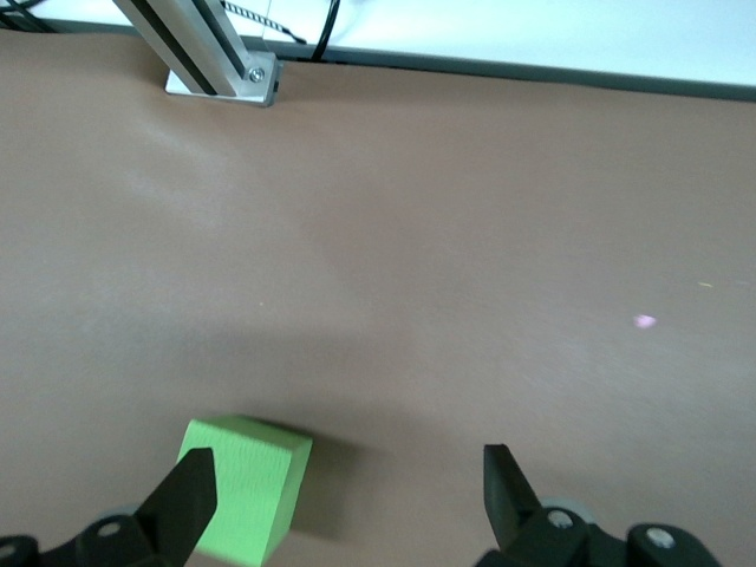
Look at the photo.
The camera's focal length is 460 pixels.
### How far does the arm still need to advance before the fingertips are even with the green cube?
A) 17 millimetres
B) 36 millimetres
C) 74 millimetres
C

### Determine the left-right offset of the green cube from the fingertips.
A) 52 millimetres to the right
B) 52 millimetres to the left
B

